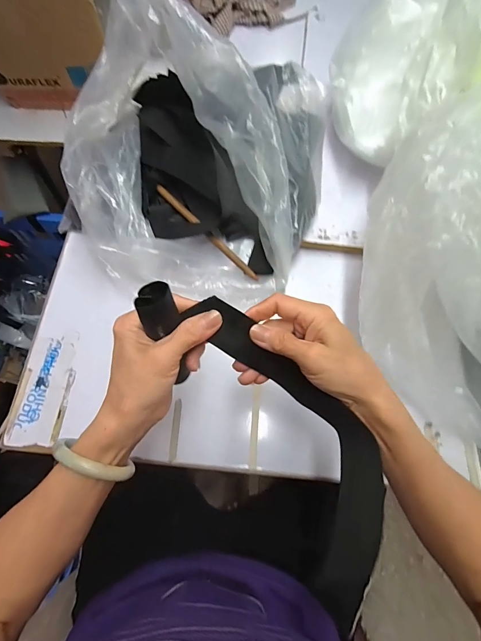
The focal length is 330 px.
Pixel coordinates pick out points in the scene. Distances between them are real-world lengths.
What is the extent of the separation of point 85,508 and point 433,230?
0.387 m

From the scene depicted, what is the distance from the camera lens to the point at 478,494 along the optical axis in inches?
10.85

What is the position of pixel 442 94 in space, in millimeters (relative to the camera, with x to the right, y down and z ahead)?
(210, -237, 344)

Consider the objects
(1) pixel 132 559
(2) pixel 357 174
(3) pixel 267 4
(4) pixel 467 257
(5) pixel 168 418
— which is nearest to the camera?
(4) pixel 467 257

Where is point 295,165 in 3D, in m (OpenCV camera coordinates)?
(0.079, -0.227, 0.475)

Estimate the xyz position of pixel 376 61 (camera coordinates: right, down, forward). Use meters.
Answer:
(0.192, -0.368, 0.460)

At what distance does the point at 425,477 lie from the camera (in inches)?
10.79

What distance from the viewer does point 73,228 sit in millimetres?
542

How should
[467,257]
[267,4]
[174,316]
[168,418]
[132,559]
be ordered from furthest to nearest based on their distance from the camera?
[267,4] > [132,559] > [168,418] > [467,257] > [174,316]

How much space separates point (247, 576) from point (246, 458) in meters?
0.119

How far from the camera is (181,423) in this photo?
445 mm

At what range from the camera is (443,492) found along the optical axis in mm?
271

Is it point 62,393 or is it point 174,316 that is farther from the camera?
point 62,393

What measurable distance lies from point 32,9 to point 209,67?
0.441 metres

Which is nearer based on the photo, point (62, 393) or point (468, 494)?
point (468, 494)

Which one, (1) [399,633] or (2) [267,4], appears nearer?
(2) [267,4]

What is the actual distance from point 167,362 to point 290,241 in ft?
0.919

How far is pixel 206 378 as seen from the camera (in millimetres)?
461

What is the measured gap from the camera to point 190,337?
10.32 inches

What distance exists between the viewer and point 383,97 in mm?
448

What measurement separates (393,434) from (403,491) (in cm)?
6.2

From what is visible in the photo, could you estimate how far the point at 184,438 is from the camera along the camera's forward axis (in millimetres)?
441

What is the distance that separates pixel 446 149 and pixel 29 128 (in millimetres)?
998
